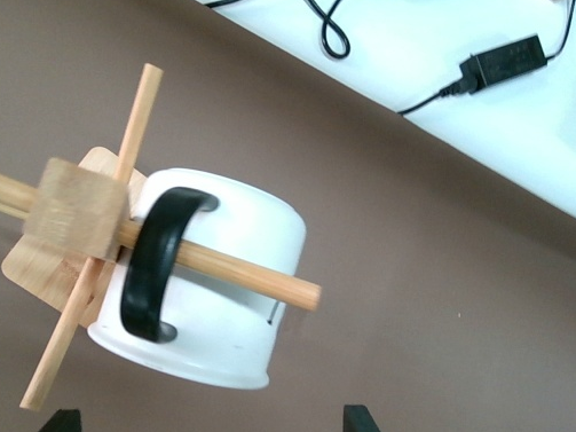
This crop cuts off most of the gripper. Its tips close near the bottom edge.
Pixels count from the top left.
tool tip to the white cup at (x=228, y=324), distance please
Around 1.6 inches.

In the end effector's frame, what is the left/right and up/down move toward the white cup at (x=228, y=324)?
Right 0.2 inches, then up 1.1 inches.

